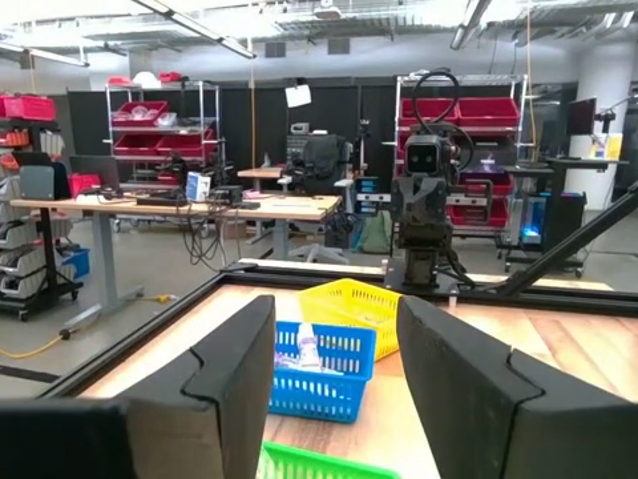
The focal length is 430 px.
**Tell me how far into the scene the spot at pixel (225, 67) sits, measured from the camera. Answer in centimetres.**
510.4 cm

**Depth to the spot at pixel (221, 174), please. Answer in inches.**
100.2 in

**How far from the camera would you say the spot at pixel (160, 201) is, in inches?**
91.0 in

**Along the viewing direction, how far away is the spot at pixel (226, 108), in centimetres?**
501.5 cm

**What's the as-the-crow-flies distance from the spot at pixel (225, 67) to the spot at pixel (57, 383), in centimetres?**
523.4 cm

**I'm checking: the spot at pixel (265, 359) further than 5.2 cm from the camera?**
Yes

